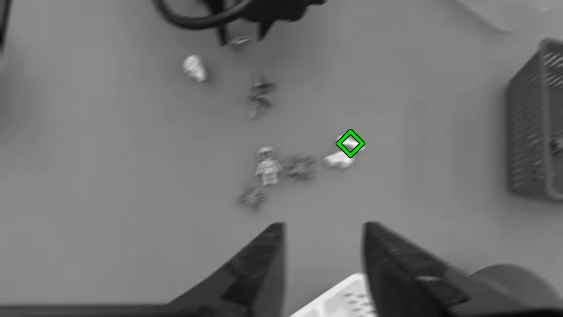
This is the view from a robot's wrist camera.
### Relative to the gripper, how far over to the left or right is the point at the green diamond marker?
Right 4.0cm

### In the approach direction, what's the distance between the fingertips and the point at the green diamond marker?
21.8cm

